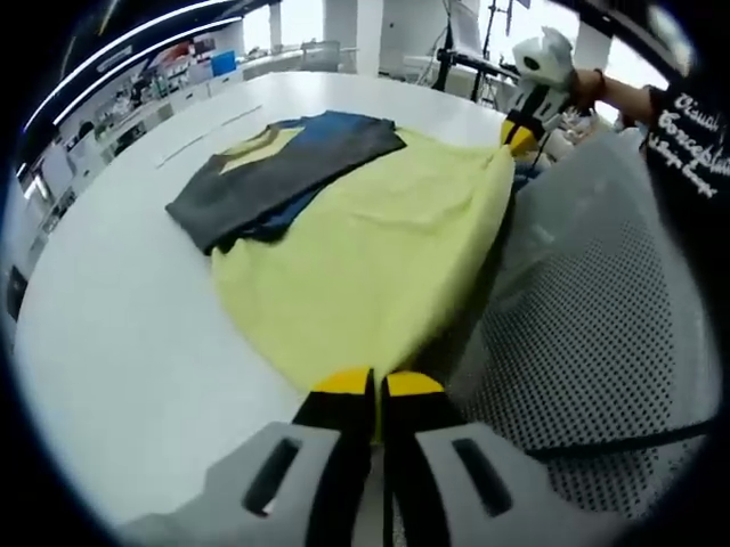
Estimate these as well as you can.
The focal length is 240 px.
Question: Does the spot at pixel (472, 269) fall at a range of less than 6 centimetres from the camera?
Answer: Nope.

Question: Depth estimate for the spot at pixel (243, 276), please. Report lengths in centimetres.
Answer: That's 18.1 centimetres.

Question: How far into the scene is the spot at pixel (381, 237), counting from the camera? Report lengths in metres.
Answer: Maybe 0.212 metres.

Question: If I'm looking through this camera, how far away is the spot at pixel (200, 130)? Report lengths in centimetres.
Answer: Roughly 40.6 centimetres from the viewpoint.

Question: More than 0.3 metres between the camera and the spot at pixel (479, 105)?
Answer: Yep.

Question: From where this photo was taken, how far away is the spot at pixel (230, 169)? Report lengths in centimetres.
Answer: The spot at pixel (230, 169) sits about 26.9 centimetres away.

